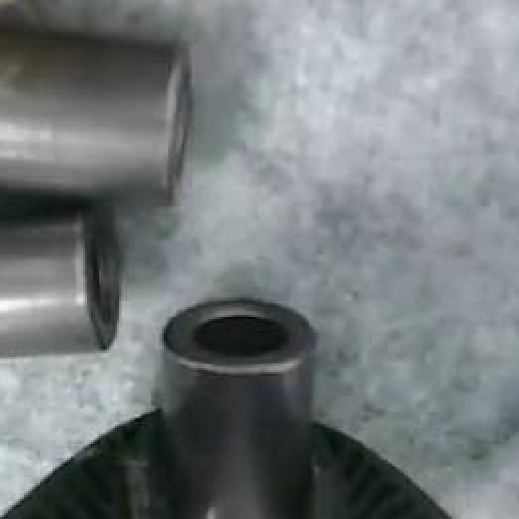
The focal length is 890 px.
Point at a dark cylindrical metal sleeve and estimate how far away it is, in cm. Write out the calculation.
Pixel: (234, 399)
Edges: (167, 448), (309, 452)
Apparent size = sqrt((309 - 167)**2 + (452 - 448)**2) = 142 px
Actual size ~ 1.7 cm
Distance = focal length * actual size / apparent size = 890 * 1.7 / 142 = 10.7 cm
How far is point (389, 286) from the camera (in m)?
0.113
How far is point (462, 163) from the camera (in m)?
0.107
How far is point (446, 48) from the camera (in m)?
0.103
